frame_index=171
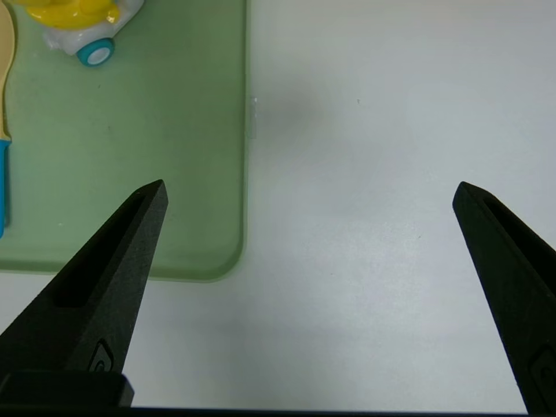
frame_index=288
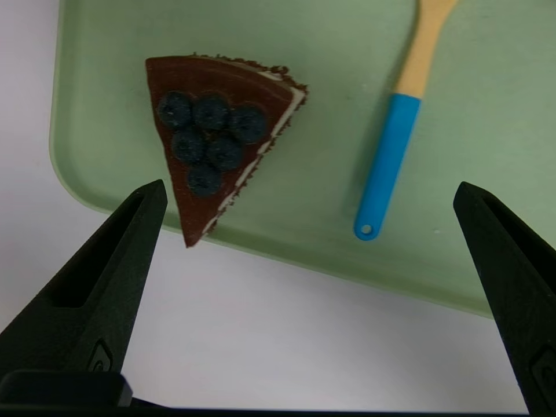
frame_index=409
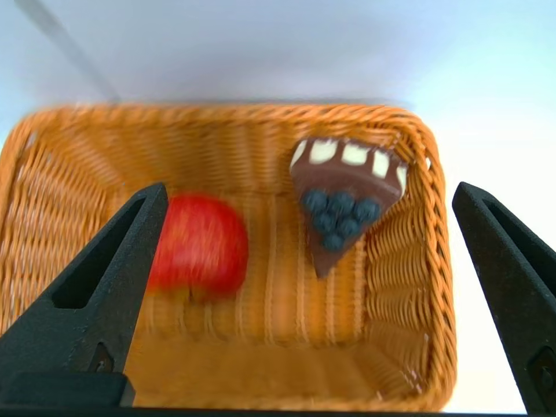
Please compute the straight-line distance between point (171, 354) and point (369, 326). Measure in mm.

147

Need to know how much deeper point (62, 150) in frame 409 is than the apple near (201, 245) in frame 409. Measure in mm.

49

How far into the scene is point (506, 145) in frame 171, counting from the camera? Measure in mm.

275

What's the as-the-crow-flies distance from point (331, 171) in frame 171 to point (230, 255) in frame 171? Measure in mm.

101

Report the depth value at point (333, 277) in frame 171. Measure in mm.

295

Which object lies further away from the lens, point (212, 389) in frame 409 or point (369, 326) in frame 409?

point (369, 326) in frame 409

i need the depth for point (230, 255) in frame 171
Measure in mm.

296

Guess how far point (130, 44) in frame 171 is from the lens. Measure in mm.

280

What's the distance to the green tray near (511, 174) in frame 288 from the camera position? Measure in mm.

204

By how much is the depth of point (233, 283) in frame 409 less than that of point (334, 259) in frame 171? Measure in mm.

40

